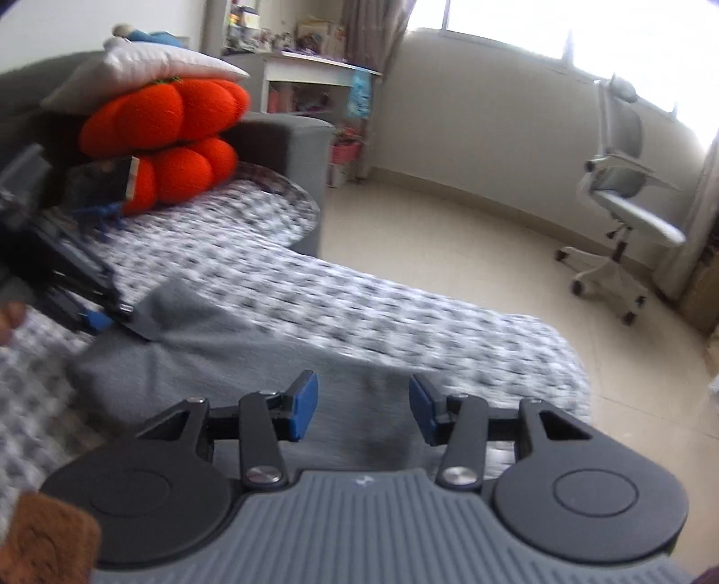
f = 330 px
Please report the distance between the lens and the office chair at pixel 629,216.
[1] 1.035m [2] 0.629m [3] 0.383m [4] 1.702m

[1]

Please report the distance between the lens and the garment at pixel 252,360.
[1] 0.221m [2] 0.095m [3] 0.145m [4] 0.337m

[1]

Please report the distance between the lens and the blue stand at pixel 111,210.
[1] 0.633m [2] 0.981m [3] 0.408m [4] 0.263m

[3]

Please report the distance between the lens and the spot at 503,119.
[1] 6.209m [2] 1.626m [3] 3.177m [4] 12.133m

[2]

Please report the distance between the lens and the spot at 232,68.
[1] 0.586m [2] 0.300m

[1]

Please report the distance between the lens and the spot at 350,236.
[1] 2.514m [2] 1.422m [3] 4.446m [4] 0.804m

[2]

